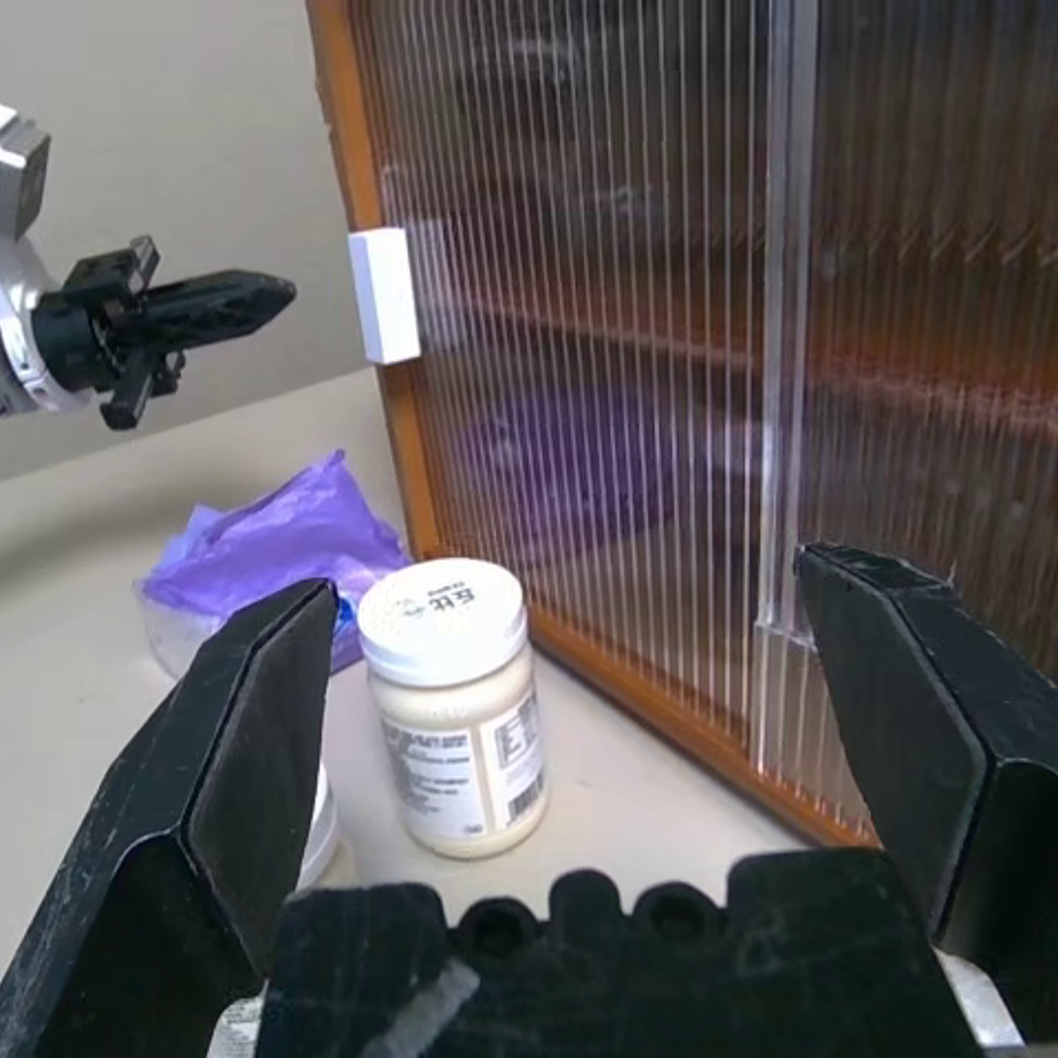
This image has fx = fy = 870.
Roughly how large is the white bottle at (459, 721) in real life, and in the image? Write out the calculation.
Real span ≈ 9.6 cm
Edge pixels: (433, 563), (482, 857)
Span in pixels = √((482 - 433)² + (857 - 563)²) = 298 px
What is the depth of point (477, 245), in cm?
33.6
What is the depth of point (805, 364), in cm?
22.4
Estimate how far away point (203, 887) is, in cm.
6.7
